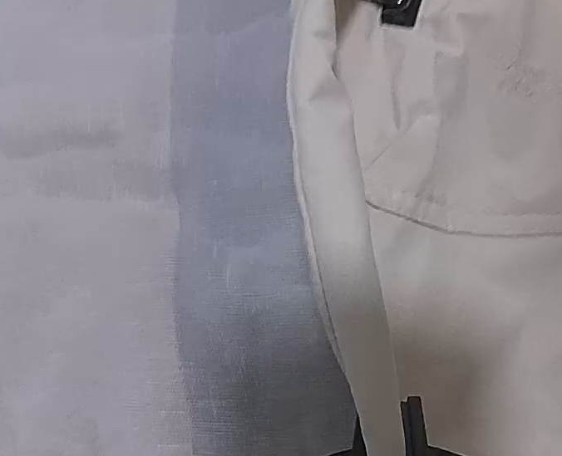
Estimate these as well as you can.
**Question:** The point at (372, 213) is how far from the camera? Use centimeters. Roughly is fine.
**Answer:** Approximately 18 centimeters

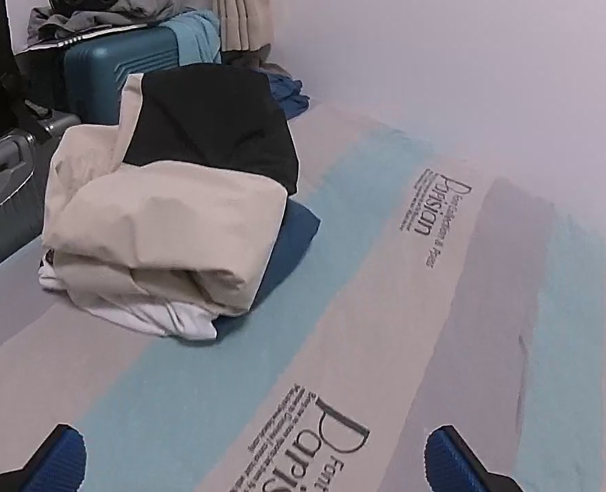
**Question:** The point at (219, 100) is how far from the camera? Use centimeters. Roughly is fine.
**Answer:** Approximately 52 centimeters

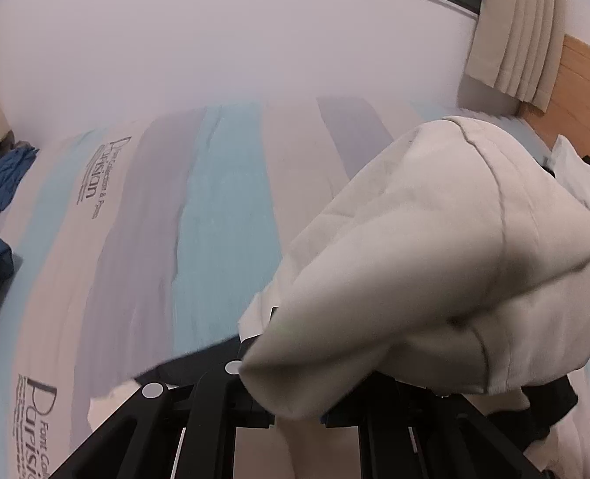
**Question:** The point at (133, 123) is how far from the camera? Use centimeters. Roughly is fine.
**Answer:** Approximately 59 centimeters

